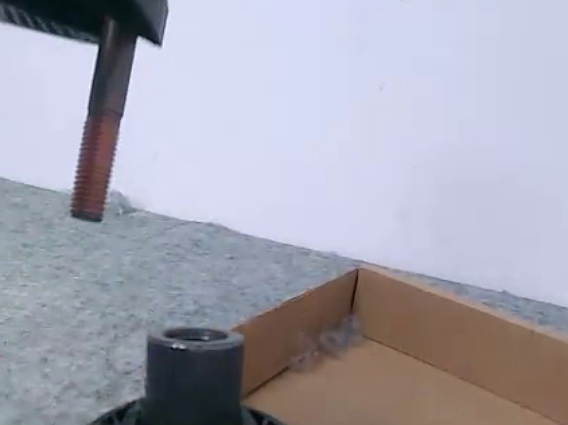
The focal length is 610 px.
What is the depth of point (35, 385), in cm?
32.6
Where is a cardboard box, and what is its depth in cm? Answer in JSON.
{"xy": [440, 369], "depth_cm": 34.1}
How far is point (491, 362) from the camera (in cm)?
31.6
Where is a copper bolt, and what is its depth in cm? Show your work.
Position in the image: (115, 59)
Edges: (86, 220), (120, 28)
Size in pixels = sqrt((120 - 86)^2 + (220 - 28)^2) = 195 px
Real size ≈ 4.7 cm
Depth = focal length * real size / size in pixels = 610 * 4.7 / 195 = 14.7 cm
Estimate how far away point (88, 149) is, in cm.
15.2
